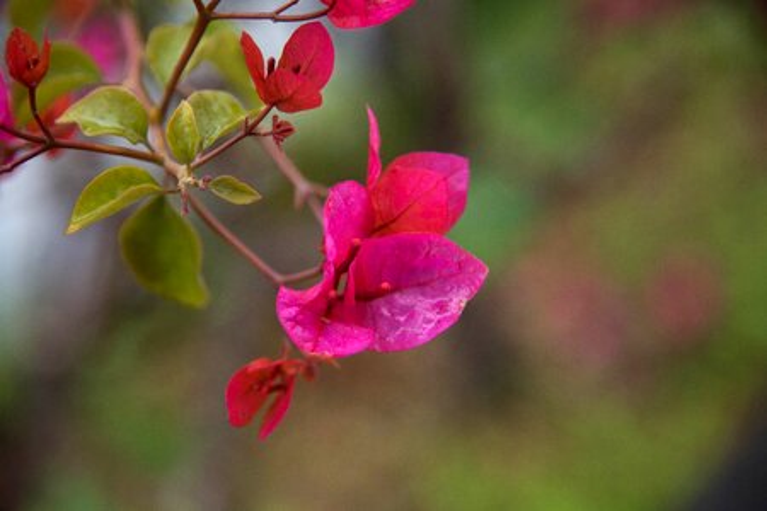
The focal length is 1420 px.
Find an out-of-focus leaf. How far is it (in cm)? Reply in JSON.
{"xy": [164, 252], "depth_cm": 35.3}
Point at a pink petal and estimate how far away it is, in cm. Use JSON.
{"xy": [413, 287], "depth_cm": 31.7}
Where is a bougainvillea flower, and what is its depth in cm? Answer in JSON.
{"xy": [387, 259], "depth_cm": 31.6}
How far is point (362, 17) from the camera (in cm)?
31.0
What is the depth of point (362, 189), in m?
0.312
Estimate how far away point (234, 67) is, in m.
0.406
